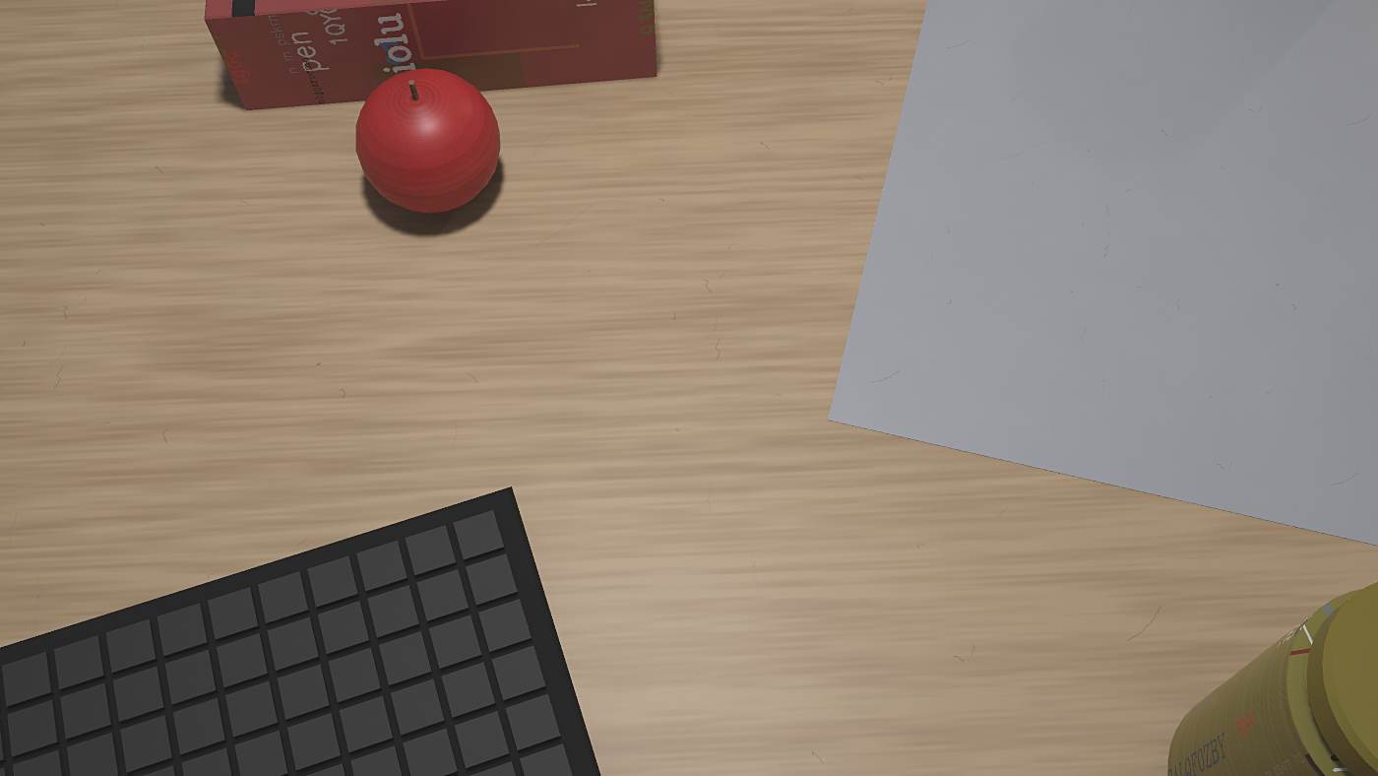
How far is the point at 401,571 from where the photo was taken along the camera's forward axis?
511 millimetres

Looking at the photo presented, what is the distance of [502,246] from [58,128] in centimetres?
22.3

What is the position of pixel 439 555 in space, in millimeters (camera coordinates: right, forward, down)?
(-95, 514, 64)

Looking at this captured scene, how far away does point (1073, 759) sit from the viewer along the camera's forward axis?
493 mm

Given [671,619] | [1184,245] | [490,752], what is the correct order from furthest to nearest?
1. [1184,245]
2. [671,619]
3. [490,752]

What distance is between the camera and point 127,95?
0.641 m

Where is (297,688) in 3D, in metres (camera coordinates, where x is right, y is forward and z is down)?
(-0.142, 0.491, 0.109)

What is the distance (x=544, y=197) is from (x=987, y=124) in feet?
0.684

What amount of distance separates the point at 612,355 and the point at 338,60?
7.42 inches

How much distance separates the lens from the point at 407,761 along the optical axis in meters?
0.478

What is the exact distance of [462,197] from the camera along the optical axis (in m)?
0.583

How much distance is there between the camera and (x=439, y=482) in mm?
547

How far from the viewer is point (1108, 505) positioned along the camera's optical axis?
0.539 meters

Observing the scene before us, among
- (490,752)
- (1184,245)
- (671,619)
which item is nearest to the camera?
(490,752)

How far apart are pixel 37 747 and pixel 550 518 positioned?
201mm

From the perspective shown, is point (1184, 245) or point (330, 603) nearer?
point (330, 603)

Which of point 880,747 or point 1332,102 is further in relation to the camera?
point 1332,102

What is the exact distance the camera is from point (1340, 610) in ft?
1.240

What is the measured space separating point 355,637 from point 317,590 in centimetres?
2.5

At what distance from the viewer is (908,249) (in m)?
0.596

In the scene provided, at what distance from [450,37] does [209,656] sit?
28.7cm

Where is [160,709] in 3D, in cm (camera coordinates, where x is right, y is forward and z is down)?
(-19.2, 48.9, 11.7)
